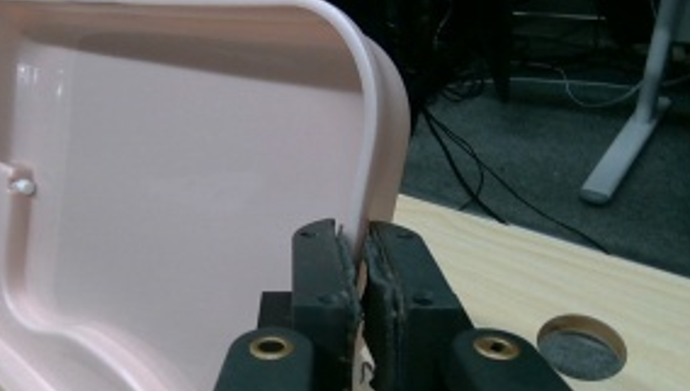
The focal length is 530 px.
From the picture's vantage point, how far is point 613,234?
126.5cm

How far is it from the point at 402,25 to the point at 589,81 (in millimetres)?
638

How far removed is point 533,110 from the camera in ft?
5.683

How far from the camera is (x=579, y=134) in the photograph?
159.4 centimetres

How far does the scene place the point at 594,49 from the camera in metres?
1.937

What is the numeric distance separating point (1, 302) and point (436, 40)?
1.906 metres

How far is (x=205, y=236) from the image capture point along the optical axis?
17.8cm

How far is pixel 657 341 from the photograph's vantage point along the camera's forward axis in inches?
12.85

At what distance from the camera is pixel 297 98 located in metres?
0.162

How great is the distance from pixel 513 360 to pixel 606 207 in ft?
4.634

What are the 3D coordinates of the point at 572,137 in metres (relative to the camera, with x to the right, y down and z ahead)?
(0.650, -0.165, 1.586)

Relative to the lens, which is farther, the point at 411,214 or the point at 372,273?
the point at 411,214

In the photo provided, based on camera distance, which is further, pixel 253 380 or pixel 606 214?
pixel 606 214

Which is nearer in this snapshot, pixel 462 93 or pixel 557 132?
pixel 557 132

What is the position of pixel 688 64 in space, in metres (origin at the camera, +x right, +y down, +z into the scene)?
(0.995, -0.378, 1.635)

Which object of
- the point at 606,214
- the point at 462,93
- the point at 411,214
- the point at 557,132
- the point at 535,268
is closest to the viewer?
the point at 535,268

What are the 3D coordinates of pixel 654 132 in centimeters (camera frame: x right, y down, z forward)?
(85.6, -17.2, 154.2)

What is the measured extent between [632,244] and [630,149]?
1.072 ft

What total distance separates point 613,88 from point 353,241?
72.92 inches

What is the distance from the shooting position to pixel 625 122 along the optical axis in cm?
159.9

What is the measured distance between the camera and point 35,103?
0.234 metres

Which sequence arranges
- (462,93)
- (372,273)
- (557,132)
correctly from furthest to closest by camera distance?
(462,93) > (557,132) > (372,273)

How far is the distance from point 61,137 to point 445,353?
0.210 meters
